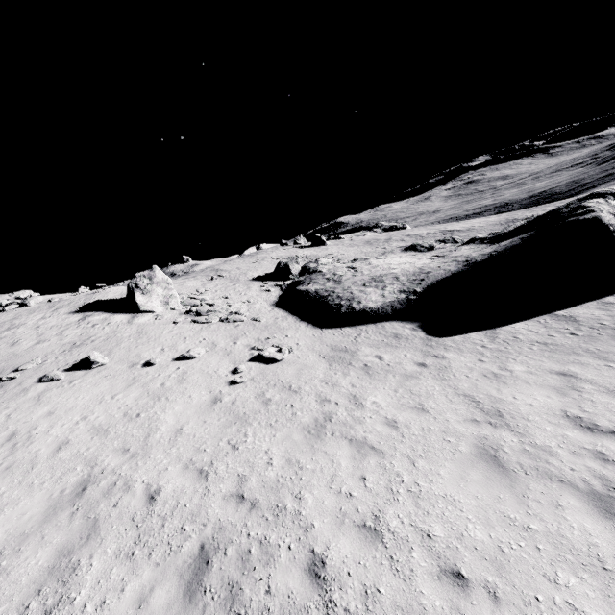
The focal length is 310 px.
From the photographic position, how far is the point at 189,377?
41.6 feet

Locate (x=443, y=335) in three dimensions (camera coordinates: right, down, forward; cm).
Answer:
(645, 134, 1458)

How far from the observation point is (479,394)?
356 inches

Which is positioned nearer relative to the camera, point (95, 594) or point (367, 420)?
point (95, 594)

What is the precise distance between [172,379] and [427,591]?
11047 mm

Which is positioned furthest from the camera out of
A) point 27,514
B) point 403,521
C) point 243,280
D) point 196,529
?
point 243,280

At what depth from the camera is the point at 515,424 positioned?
7.46 metres

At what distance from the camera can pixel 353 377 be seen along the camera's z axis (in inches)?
451

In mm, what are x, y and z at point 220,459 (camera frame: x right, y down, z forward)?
(-2186, 3829, 7730)

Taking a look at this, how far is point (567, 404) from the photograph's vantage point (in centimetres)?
798

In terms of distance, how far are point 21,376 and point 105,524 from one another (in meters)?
11.2

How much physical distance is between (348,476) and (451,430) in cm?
292

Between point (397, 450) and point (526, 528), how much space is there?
266cm

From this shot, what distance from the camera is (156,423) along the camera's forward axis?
9734 mm

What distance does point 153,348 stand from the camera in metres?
15.9

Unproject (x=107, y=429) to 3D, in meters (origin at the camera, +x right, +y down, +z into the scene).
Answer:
(-6.23, 3.78, 9.56)

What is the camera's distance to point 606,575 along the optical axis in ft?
13.5

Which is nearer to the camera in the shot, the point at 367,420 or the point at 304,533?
the point at 304,533

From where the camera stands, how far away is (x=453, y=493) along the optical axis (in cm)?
575

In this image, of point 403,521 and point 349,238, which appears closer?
point 403,521

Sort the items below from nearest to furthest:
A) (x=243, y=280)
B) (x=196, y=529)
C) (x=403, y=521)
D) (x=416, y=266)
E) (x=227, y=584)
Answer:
(x=227, y=584), (x=403, y=521), (x=196, y=529), (x=416, y=266), (x=243, y=280)

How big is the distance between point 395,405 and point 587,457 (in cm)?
421

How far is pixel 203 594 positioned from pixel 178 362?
34.5ft
